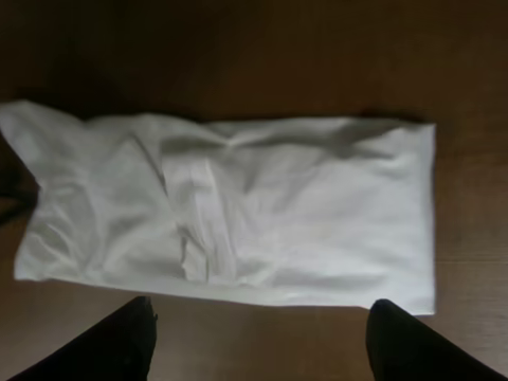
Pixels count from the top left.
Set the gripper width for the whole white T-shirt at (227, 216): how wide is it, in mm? I'd put it at 173 millimeters.
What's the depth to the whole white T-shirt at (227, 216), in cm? 33.2 centimeters, roughly.
